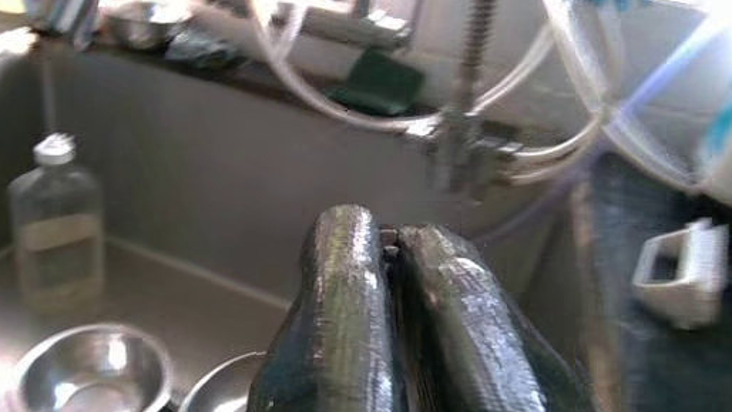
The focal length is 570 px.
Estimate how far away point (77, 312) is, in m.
0.568
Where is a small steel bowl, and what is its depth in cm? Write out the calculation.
Location: (91, 381)
Edges: (16, 383), (170, 383)
Size in pixels = 170 - 16 = 154 px
True size ≈ 11.9 cm
Depth = focal length * true size / size in pixels = 570 * 11.9 / 154 = 44.0 cm
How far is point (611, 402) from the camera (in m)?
0.233
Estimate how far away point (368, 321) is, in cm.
6.3
